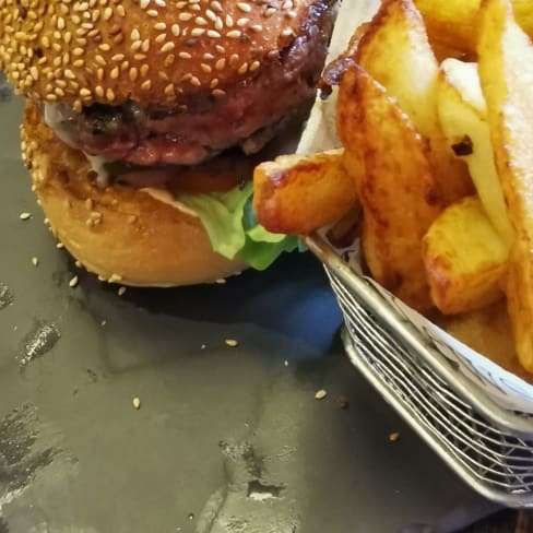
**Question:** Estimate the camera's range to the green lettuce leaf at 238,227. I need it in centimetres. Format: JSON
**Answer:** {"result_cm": 40.5}

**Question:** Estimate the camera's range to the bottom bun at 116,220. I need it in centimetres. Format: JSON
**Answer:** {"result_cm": 42.0}

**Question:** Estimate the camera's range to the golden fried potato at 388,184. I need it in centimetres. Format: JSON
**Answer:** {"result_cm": 30.4}

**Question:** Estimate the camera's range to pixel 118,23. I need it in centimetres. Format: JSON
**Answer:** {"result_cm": 37.9}

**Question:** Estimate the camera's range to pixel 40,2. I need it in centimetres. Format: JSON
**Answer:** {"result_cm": 39.0}

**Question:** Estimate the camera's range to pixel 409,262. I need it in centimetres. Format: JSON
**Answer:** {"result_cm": 31.1}

